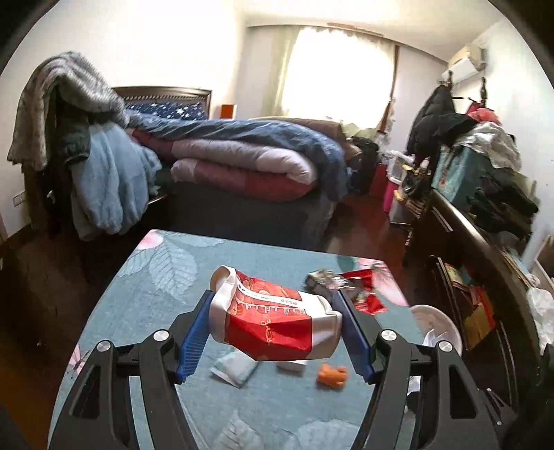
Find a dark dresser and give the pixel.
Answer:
(485, 263)

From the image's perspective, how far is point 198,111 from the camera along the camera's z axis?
80.96 inches

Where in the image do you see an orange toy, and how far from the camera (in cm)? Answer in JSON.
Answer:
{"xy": [331, 374], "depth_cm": 21.8}

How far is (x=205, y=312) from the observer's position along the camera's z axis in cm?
9.1

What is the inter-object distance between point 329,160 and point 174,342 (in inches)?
24.03

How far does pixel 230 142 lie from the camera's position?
65.8 cm

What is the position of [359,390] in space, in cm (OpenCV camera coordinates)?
(11.7, 20.7, 21.4)

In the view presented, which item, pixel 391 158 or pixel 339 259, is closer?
pixel 339 259

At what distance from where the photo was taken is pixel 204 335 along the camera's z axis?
0.286 feet

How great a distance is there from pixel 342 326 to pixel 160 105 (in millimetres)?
2369

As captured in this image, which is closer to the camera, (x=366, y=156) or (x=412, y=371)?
(x=412, y=371)

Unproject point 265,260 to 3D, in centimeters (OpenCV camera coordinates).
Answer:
(-1.6, 4.5, 42.8)

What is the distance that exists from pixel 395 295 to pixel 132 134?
1303 mm

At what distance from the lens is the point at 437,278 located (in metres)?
0.810

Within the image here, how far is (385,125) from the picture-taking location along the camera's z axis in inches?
94.02

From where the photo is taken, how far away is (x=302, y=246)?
27.96 inches

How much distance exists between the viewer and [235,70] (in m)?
2.663

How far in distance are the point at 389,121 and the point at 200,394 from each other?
10.897ft

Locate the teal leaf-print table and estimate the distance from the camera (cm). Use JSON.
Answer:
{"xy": [156, 277], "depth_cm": 33.2}

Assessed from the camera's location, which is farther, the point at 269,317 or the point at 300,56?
the point at 300,56
